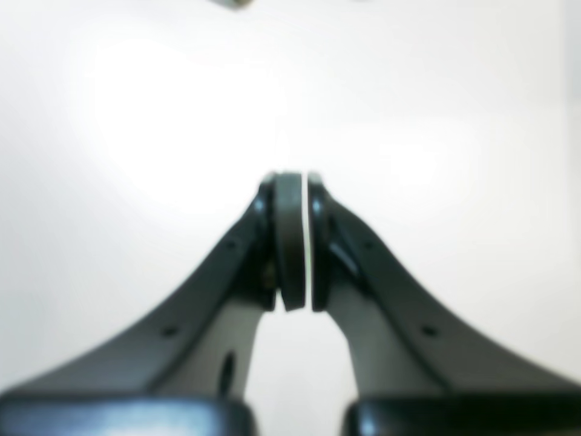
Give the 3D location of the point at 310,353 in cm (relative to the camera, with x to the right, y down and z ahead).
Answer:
(1.2, 8.4, 20.7)

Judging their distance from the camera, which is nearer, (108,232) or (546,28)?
(108,232)

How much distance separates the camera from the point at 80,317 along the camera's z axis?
20.2 centimetres

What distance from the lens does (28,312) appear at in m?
0.199

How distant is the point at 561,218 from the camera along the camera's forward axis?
0.247m

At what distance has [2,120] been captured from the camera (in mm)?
225

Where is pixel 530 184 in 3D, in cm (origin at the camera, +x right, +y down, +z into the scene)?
(18.8, -2.6, 25.2)

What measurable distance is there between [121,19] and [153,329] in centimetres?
27.6

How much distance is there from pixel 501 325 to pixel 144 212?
0.253 m

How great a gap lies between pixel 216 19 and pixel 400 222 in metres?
0.210

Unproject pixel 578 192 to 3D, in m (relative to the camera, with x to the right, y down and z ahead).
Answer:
(0.229, -0.020, 0.253)

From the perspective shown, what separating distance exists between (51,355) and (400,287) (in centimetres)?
21.7

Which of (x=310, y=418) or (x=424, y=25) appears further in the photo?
(x=424, y=25)

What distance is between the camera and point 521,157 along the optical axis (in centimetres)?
25.6

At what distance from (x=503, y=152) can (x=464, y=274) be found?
4.17 inches

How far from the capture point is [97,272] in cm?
20.8

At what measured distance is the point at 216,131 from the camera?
0.238m

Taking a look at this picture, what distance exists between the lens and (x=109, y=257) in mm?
211

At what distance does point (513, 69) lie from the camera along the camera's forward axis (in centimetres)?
27.5

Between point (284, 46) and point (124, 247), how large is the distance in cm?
18.8
